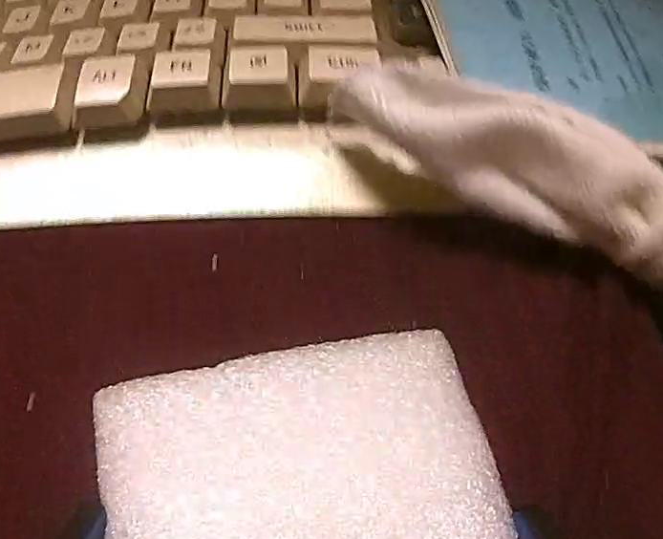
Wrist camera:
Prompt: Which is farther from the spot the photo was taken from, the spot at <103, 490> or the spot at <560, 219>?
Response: spot at <560, 219>

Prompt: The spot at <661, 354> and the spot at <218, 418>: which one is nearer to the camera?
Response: spot at <218, 418>

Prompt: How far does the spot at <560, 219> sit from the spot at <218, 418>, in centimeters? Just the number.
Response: 10.4

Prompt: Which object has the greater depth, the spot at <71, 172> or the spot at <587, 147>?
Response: spot at <71, 172>

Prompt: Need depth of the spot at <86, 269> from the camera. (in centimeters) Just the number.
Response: 15.5

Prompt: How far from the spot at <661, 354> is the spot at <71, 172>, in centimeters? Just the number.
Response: 18.6

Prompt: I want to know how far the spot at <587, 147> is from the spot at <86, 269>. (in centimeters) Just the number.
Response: 13.9

